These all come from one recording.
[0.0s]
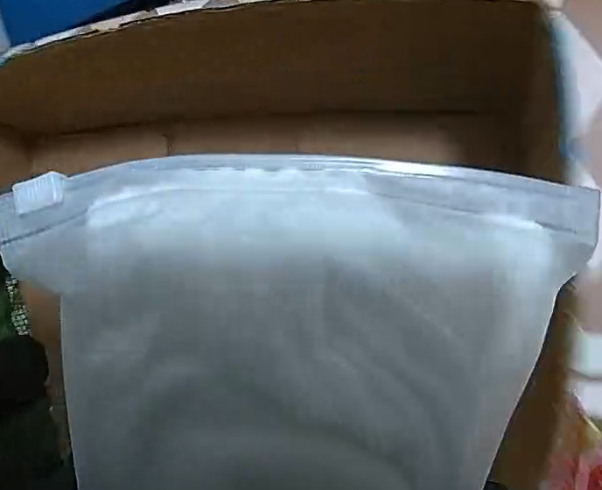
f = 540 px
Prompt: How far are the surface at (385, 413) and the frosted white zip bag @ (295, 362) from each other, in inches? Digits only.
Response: 0.7

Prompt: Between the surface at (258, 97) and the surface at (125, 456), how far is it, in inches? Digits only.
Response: 8.7

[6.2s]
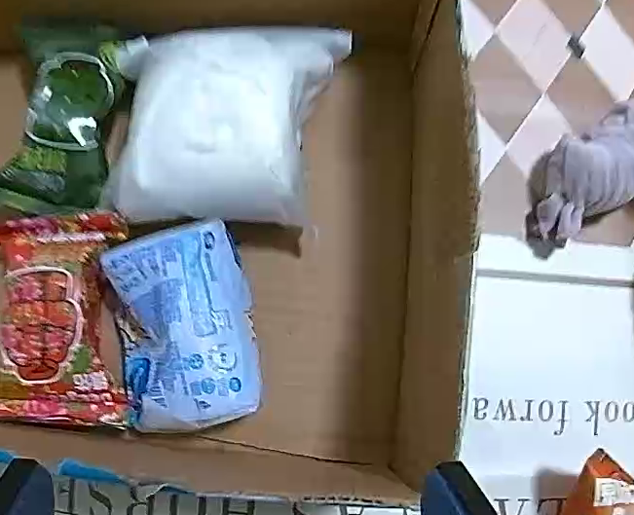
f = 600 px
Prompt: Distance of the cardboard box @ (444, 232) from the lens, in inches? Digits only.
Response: 9.9

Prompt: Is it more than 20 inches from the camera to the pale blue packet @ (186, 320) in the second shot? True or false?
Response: false

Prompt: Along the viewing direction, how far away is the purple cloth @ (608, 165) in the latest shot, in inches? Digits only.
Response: 12.0

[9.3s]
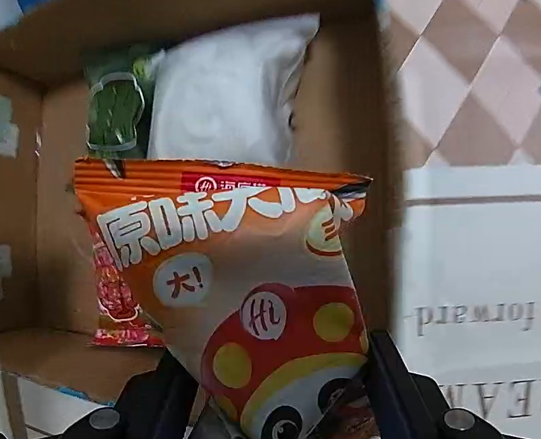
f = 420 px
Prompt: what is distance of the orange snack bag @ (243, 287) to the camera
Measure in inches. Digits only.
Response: 3.7

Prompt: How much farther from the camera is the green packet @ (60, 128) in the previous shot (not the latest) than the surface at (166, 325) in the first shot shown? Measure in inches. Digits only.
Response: 8.1

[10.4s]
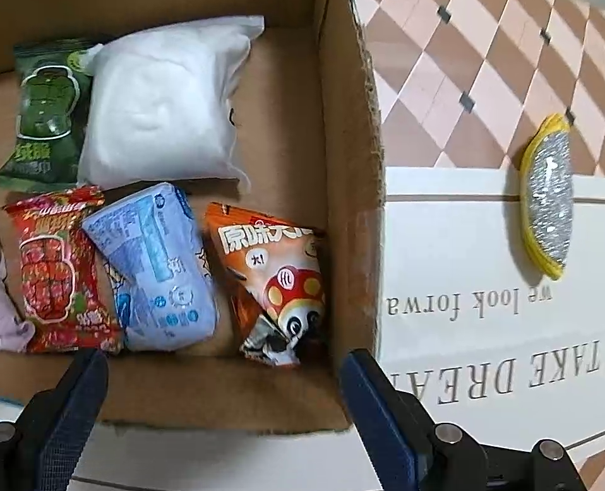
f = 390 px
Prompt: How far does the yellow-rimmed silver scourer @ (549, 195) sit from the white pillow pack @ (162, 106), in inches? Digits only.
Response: 10.7

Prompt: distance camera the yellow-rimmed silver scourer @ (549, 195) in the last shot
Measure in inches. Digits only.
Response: 9.7

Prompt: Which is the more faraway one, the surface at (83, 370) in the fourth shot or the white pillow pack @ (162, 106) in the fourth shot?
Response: white pillow pack @ (162, 106) in the fourth shot

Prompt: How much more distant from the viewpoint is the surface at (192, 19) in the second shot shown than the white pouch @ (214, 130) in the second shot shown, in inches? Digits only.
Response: 1.9

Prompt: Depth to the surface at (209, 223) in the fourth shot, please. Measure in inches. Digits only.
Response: 8.2

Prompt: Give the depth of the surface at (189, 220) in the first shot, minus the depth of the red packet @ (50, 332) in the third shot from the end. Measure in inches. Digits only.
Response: -7.5

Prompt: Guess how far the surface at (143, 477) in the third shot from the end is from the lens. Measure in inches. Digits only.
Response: 7.5

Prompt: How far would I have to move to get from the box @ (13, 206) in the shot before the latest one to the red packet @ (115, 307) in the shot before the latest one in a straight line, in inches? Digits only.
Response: 6.2

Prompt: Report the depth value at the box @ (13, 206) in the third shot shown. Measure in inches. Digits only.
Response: 13.2

